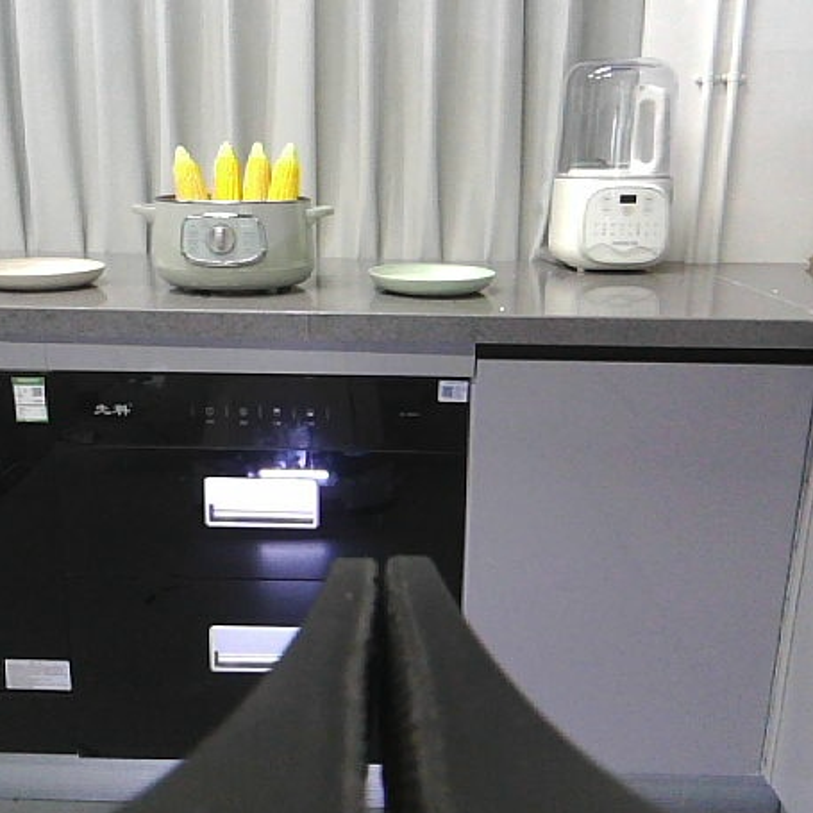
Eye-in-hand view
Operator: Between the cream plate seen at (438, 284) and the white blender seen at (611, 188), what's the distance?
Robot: They're about 0.45 m apart.
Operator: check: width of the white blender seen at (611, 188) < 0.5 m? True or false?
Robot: True.
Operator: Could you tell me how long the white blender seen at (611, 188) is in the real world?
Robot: Roughly 0.36 m.
